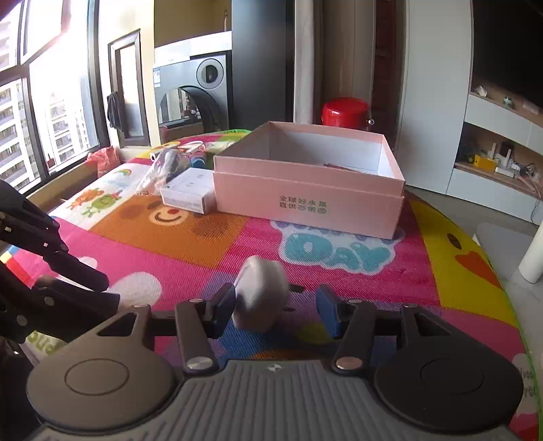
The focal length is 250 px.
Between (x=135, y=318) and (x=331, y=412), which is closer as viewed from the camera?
(x=331, y=412)

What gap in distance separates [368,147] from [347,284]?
26.9 cm

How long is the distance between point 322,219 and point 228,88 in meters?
1.27

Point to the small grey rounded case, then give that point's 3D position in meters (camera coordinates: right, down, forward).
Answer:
[261,293], at (-0.006, 0.031, 0.118)

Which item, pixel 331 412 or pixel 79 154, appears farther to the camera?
pixel 79 154

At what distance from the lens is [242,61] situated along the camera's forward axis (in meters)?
1.13

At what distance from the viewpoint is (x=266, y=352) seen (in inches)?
5.93

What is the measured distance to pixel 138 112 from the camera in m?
1.61

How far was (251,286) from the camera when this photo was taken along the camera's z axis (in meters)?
0.12

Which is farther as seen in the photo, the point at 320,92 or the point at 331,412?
the point at 320,92

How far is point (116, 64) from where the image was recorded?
1414 millimetres

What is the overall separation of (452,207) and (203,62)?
181.0 centimetres

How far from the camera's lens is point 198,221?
27.7 cm

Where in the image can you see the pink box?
[305, 189]

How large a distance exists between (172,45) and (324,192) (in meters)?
1.64

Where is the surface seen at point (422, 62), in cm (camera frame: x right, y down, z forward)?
(91.4, -103.4, 111.7)

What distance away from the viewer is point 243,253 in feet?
0.77

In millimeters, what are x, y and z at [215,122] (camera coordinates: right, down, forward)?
(-344, -613, 1345)

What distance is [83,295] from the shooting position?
0.13 meters
